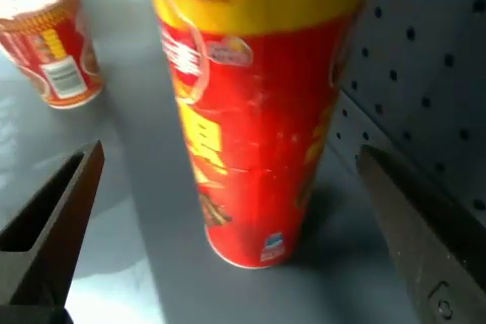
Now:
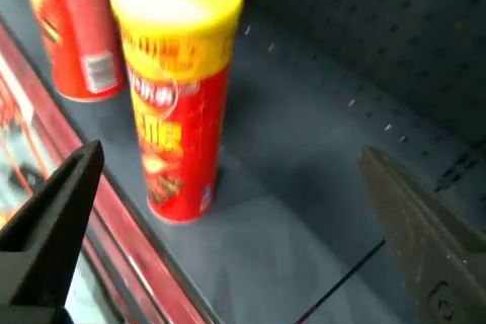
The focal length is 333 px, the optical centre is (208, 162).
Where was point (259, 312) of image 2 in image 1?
out of view
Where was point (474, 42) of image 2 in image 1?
out of view
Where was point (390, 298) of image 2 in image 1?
out of view
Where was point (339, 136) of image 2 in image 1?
[382, 310]
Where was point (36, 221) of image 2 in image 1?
on the gripper
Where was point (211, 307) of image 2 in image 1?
out of view
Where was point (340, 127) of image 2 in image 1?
[391, 288]
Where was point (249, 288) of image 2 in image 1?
out of view
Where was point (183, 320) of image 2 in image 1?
out of view
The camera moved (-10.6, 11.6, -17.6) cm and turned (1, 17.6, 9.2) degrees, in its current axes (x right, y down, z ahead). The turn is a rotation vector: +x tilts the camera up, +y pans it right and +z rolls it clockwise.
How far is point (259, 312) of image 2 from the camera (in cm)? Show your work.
Same point in image 1: out of view, so can't triangulate
Estimated depth ~ 27.8 cm
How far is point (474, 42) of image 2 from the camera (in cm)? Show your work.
Same point in image 1: out of view, so can't triangulate
Estimated depth ~ 29.7 cm
